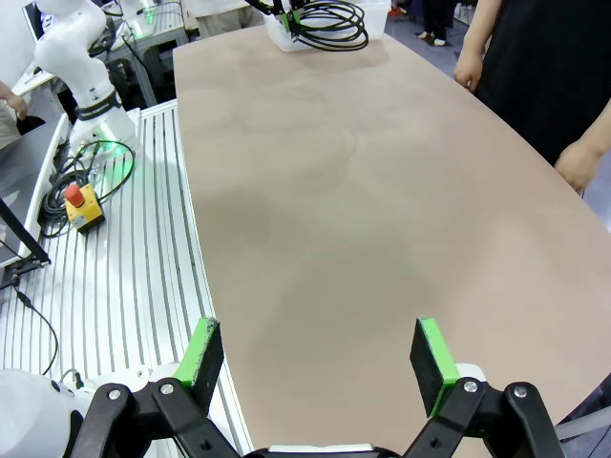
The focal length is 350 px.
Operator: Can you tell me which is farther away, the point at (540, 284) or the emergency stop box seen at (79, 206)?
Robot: The emergency stop box seen at (79, 206)
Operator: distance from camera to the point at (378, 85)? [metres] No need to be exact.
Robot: 0.67 m
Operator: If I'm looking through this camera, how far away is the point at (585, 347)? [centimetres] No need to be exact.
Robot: 31 cm
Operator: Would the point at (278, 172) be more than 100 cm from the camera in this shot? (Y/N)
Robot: N
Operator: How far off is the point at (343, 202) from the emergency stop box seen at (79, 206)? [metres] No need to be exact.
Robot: 0.57 m
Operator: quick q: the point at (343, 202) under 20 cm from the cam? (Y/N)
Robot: N
